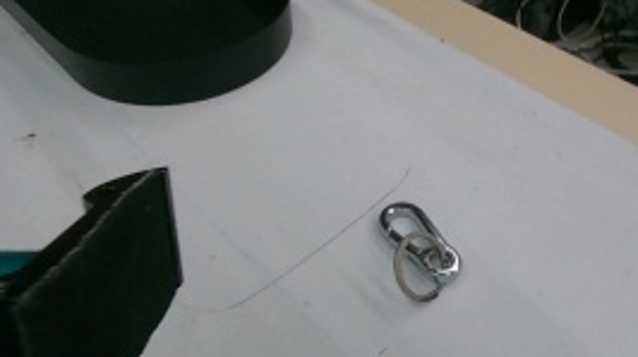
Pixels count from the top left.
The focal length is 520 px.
Taking its longest dimension, the metal clip at x=420, y=245 measures about 2 inches.
The metal clip at x=420, y=245 appears at a camera distance of 10 inches.
